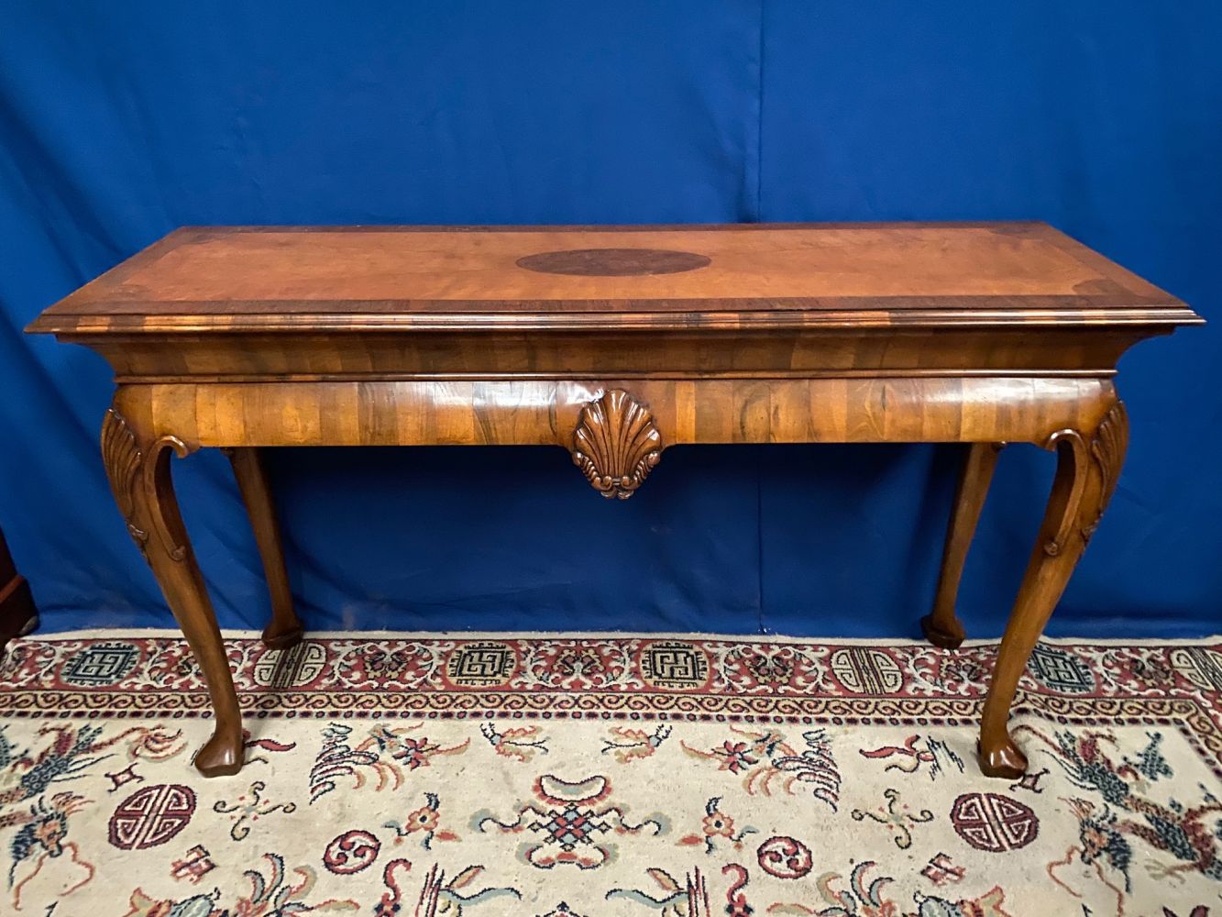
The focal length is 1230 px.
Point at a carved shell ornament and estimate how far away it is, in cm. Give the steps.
Location: (616, 444)
Edge pixels: (615, 389), (619, 498)
Apparent span = √((619 − 615)² + (498 − 389)²) = 109 px
Real span ≈ 15.2 cm
Depth = focal length × real span / apparent span = 1230 × 15.2 / 109 = 171.5 cm
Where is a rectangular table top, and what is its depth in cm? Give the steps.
Location: (611, 282)
Edge pixels: (38, 325), (1176, 300)
Apparent span = √((1176 − 38)² + (325 − 300)²) = 1138 px
Real span ≈ 162.1 cm
Depth = focal length × real span / apparent span = 1230 × 162.1 / 1138 = 175.2 cm
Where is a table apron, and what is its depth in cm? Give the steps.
Location: (569, 399)
Edge pixels: (122, 414), (1112, 399)
Apparent span = √((1112 − 122)² + (414 − 399)²) = 990 px
Real span ≈ 138.1 cm
Depth = focal length × real span / apparent span = 1230 × 138.1 / 990 = 171.6 cm
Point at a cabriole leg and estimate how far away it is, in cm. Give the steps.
Location: (1050, 570)
Edge pixels: (984, 772), (1112, 405)
Apparent span = √((1112 − 984)² + (772 − 405)²) = 389 px
Real span ≈ 58.1 cm
Depth = focal length × real span / apparent span = 1230 × 58.1 / 389 = 183.7 cm
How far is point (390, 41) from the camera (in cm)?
205.4
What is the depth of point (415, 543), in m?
2.422
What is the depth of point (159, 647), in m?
2.417
